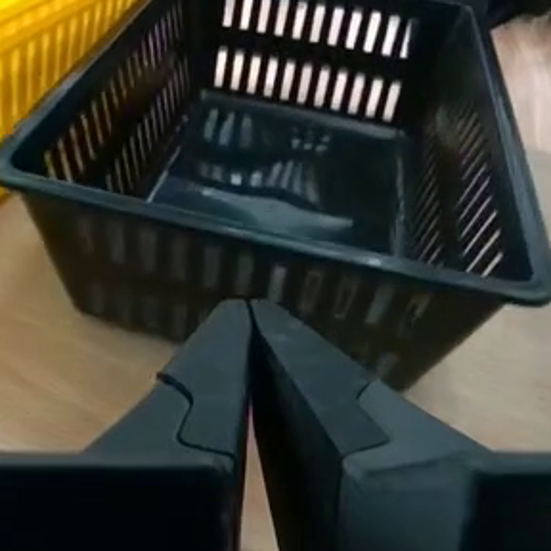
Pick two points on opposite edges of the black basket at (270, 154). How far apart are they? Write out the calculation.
True span ~ 11.2 cm
Opposite edges: (37, 111), (540, 219)
Apparent span = sqrt((540 - 37)**2 + (219 - 111)**2) = 514 px
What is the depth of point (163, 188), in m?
0.222
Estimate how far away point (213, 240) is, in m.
0.121
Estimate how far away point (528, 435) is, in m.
0.148
